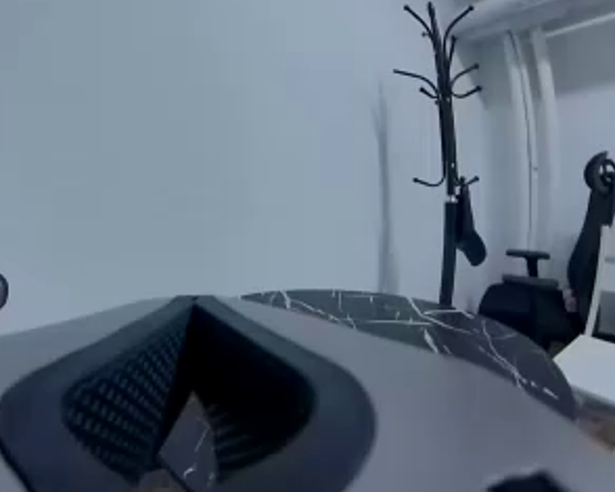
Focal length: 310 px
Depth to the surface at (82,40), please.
Maybe 60.7 cm.

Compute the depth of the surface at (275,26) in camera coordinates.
Close to 101.2 cm.

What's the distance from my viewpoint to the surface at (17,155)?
The surface at (17,155) sits about 57.7 cm away.

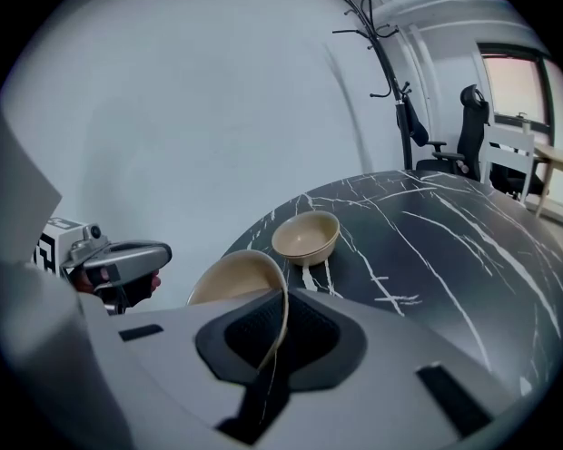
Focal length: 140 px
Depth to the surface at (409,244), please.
Maybe 16.9 cm.

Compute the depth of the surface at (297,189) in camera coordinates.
Close to 67.6 cm.

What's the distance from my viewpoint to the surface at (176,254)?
The surface at (176,254) sits about 49.3 cm away.

